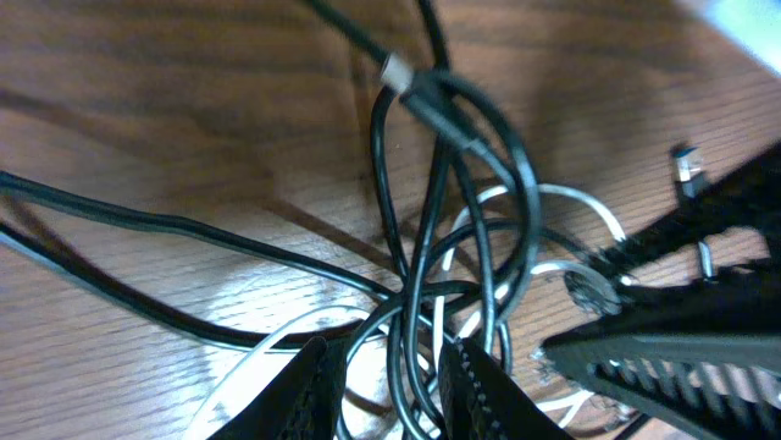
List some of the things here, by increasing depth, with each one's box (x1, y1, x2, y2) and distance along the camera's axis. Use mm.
black cable: [0, 171, 394, 299]; 112 mm
black cable: [301, 0, 389, 67]; 125 mm
black cable: [453, 154, 495, 353]; 131 mm
black cable: [404, 141, 452, 428]; 131 mm
black cable: [370, 87, 409, 281]; 134 mm
black cable: [417, 0, 450, 70]; 136 mm
white cable: [184, 306, 430, 440]; 138 mm
black cable: [497, 321, 514, 375]; 149 mm

